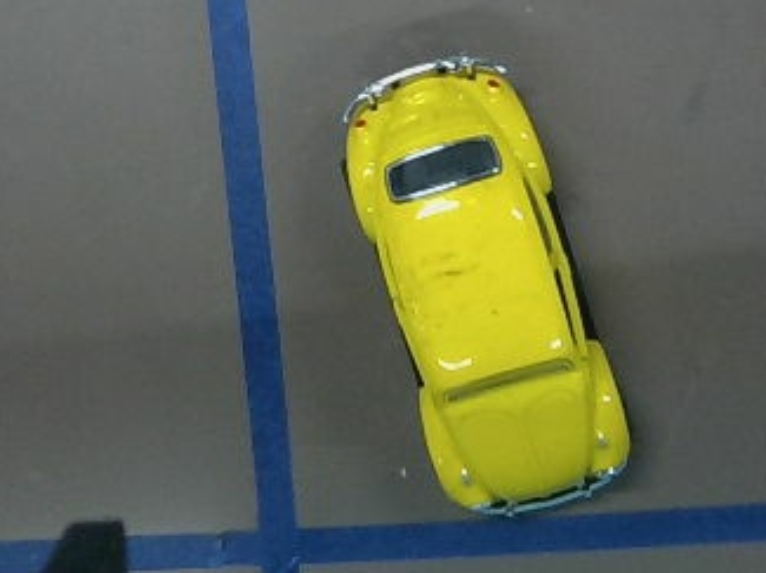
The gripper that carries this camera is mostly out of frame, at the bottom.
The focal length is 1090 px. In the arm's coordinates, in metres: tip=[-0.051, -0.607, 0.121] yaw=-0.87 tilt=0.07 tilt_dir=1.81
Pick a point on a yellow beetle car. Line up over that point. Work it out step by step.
Yellow beetle car: pixel (448, 178)
Spot straight below the gripper: (453, 378)
Offset right in the image ≈ -0.001 m
Offset up in the image ≈ 0.045 m
Image right, in the arm's axes = (cos(yaw), sin(yaw)) = (cos(-0.87), sin(-0.87)) = (0.645, -0.764)
Image up, in the arm's axes = (-sin(yaw), cos(yaw)) = (0.764, 0.645)
Move = offset right × image right + offset up × image up = -0.001 × (0.645, -0.764) + 0.045 × (0.764, 0.645) = (0.034, 0.030) m
Goal = tip + move = (-0.051, -0.607) + (0.034, 0.030) = (-0.017, -0.577) m
Length of the move = √(0.034² + 0.030²) = 0.045 m
Lined up before moving (within 0.02 m)? 0.045 ≥ 0.02, so no
